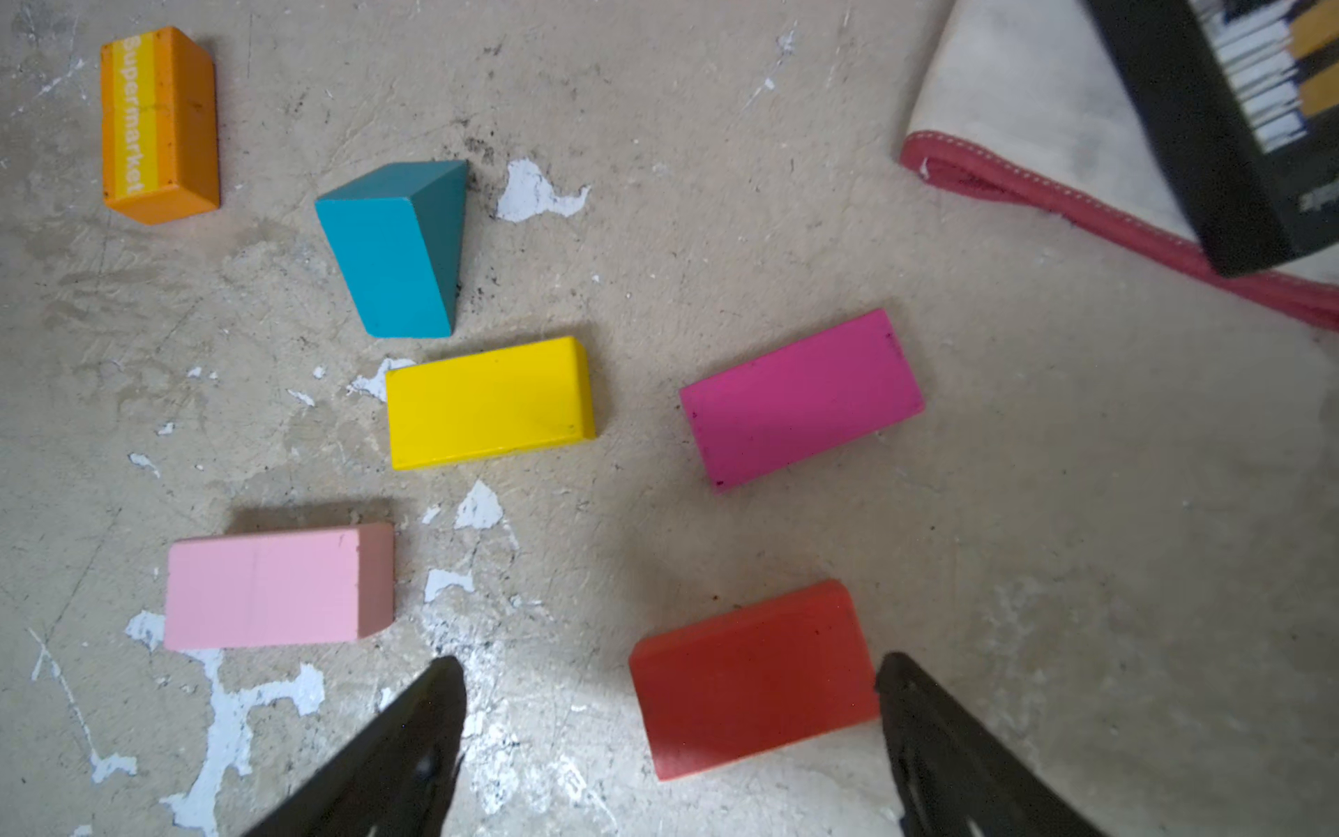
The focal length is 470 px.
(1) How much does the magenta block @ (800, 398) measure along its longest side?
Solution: 6.0 cm
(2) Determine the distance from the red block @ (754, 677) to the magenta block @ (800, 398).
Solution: 6.9 cm
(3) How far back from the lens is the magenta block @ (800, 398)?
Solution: 12.8 cm
